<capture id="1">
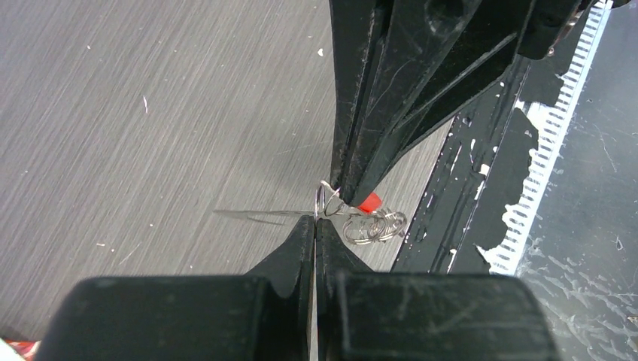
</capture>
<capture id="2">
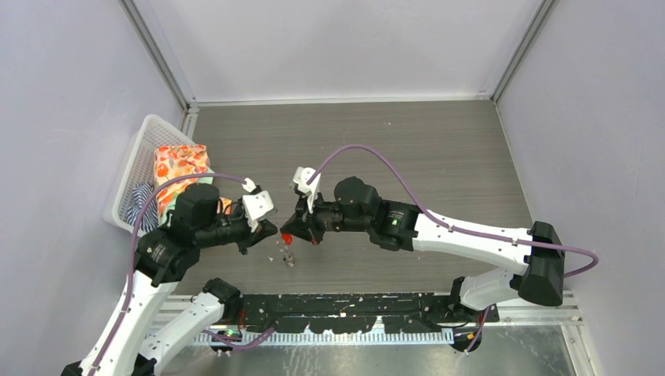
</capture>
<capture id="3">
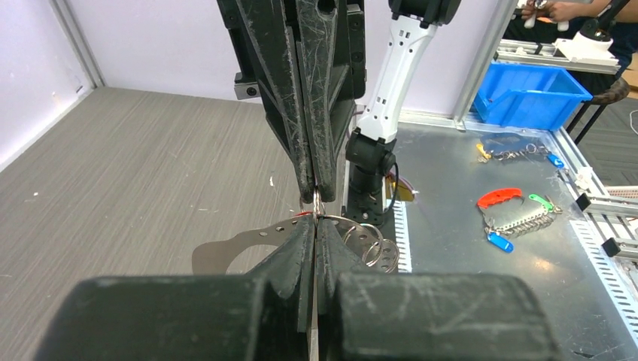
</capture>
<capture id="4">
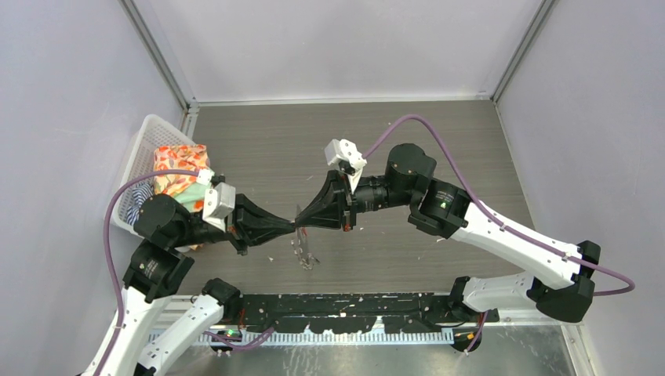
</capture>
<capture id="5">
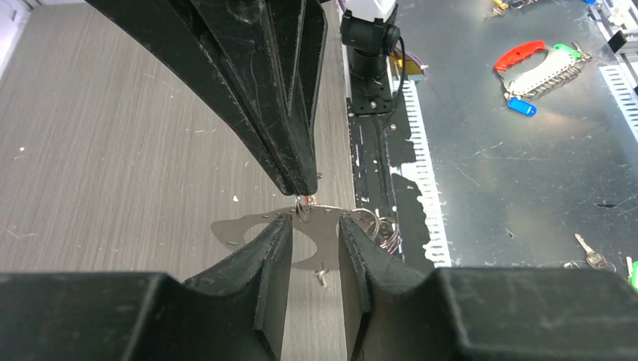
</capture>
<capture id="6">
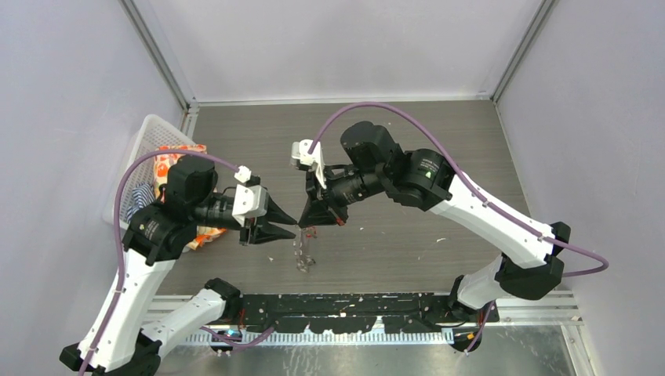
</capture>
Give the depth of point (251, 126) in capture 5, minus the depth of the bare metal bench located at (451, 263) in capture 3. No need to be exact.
-46 cm.
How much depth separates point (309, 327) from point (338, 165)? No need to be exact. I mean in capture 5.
Approximately 10 cm.
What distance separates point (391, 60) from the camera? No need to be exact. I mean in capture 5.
Approximately 62 cm.
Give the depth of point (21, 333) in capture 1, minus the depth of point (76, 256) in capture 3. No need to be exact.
-16 cm.
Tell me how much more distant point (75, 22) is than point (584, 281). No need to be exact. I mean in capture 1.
Approximately 9 cm.
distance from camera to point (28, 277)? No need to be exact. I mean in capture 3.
Approximately 51 cm.
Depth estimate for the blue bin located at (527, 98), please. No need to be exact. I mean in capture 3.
Approximately 81 cm.
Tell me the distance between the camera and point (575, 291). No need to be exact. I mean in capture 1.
Approximately 36 cm.
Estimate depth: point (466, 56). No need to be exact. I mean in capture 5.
Approximately 62 cm.
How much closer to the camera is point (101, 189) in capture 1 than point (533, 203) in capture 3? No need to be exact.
27 cm.
